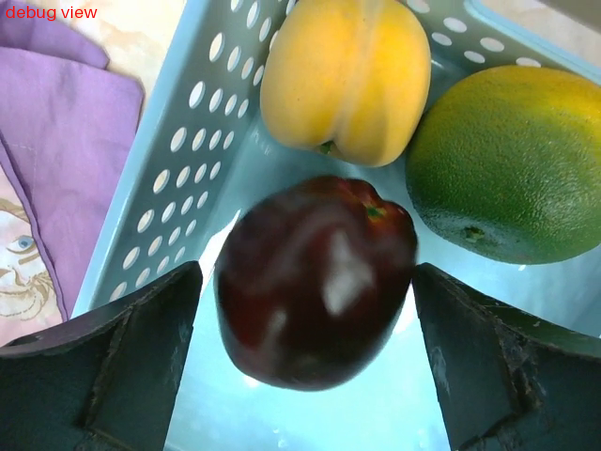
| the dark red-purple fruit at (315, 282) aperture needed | 7.0 cm. |
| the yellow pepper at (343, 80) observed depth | 11.4 cm. |
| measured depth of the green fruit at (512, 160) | 10.9 cm. |
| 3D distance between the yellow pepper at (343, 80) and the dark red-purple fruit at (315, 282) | 6.4 cm. |
